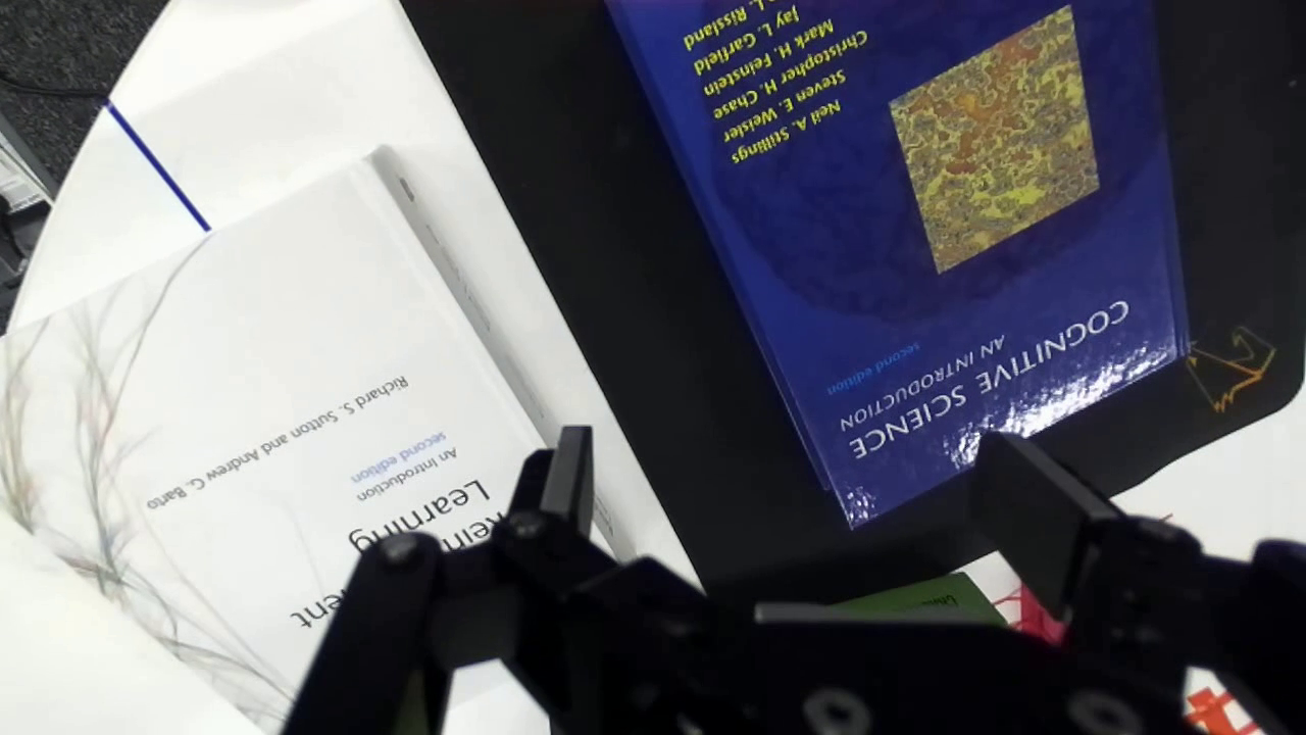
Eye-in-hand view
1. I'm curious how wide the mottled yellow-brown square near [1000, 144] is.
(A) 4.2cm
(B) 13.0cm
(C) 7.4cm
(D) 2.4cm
C
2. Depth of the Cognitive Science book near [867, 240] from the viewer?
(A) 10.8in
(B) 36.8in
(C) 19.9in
A
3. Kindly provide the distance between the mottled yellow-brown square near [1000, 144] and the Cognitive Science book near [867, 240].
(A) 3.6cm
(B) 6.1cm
B
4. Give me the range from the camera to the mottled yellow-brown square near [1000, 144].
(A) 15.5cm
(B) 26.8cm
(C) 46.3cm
B
